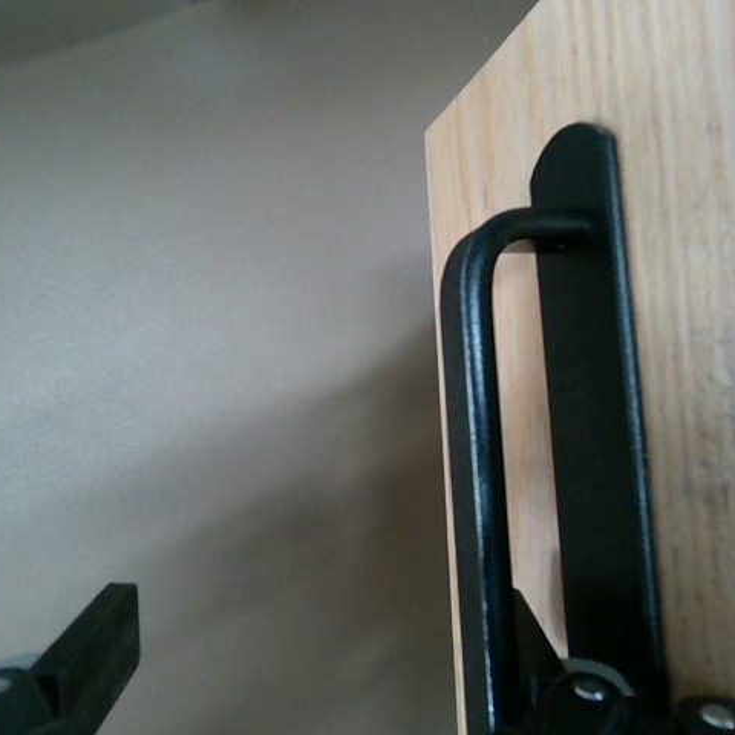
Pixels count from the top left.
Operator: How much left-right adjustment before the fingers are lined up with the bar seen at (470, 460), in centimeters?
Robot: right: 3
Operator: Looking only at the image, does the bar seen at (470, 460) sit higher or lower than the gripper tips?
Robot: higher
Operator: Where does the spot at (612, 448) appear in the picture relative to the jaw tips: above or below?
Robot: above
